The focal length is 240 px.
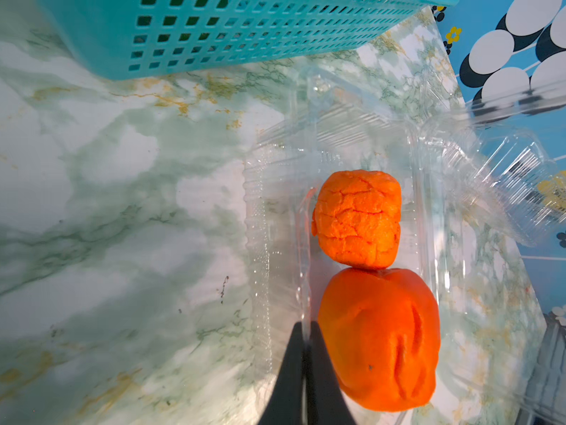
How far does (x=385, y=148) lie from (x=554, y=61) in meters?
0.447

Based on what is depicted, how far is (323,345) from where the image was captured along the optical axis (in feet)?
0.266

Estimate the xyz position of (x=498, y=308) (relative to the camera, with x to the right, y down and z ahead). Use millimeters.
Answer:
(328, 137, 345)

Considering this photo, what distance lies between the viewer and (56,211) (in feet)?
0.413

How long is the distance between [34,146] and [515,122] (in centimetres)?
71.5

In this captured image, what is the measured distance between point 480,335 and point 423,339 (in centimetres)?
27.4

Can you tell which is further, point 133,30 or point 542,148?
point 542,148

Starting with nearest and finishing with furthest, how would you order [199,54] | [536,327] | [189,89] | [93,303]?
1. [93,303]
2. [199,54]
3. [189,89]
4. [536,327]

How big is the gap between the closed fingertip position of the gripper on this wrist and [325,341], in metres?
0.054

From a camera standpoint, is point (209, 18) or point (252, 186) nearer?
point (209, 18)

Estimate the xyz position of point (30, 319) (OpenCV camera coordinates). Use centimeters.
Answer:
(-11.0, 4.3, 11.6)

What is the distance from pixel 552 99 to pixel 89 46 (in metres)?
0.690

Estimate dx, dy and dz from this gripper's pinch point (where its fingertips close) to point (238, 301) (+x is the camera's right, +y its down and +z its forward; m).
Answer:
(-0.036, 0.008, 0.063)

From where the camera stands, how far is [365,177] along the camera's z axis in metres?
0.147

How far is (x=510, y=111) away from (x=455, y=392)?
530mm

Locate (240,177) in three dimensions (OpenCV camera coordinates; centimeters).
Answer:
(-3.0, -2.5, 17.8)

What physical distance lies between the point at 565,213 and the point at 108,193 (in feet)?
2.337

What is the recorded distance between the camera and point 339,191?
0.149 metres

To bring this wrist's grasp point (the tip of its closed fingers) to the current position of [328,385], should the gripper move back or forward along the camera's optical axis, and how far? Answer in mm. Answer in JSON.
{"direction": "back", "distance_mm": 32}

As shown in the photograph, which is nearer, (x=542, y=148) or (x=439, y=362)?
(x=439, y=362)

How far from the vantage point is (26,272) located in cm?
11.8

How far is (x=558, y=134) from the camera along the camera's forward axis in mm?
411

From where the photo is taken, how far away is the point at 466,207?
363 millimetres

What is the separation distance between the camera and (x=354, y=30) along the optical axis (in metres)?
0.216

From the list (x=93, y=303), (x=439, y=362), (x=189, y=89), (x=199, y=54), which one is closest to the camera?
(x=93, y=303)

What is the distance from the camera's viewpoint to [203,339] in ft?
0.479

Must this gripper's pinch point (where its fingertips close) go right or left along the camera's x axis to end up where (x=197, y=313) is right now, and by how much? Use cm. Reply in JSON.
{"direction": "left", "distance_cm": 5.7}
